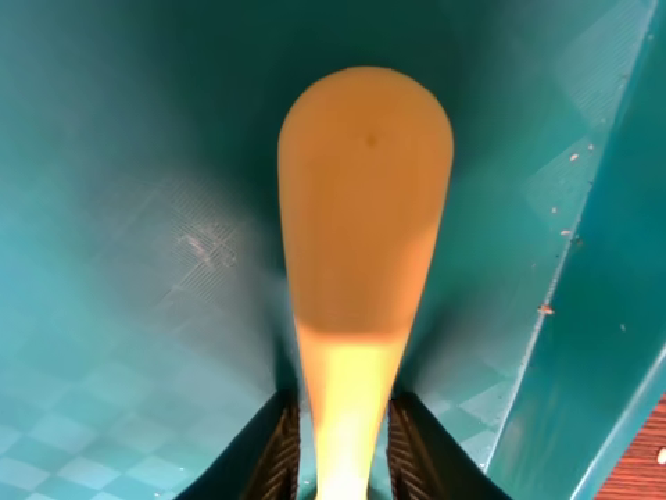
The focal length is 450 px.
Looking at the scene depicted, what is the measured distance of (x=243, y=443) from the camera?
69mm

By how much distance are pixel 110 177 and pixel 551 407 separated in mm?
90

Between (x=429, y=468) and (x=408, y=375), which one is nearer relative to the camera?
(x=429, y=468)

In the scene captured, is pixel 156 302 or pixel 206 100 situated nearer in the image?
pixel 206 100

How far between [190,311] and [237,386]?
0.89 inches

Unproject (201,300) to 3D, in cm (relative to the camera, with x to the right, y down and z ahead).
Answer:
(-2.4, 0.9, 8.3)

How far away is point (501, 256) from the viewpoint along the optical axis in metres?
0.076

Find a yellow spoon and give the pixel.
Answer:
(364, 235)

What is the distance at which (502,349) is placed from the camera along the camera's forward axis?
0.090 m

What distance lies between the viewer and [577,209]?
0.070 m

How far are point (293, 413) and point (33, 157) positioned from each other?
63 millimetres

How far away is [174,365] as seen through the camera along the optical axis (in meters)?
0.094

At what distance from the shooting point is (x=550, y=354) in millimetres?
86

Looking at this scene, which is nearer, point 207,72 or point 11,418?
point 207,72

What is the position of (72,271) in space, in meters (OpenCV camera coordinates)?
(-0.046, 0.004, 0.080)

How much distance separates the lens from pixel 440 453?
2.58 inches

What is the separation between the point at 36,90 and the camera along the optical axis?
62 millimetres
